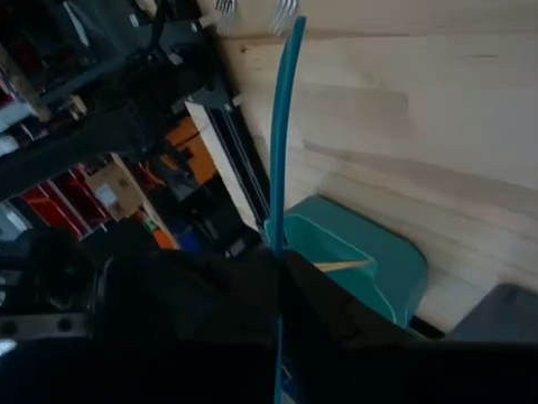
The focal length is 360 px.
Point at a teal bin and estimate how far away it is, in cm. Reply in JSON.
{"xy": [396, 258], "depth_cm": 38.6}
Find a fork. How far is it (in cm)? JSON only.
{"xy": [278, 23], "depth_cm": 35.1}
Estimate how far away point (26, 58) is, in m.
2.842
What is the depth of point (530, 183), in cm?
25.7
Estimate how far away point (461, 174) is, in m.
0.298
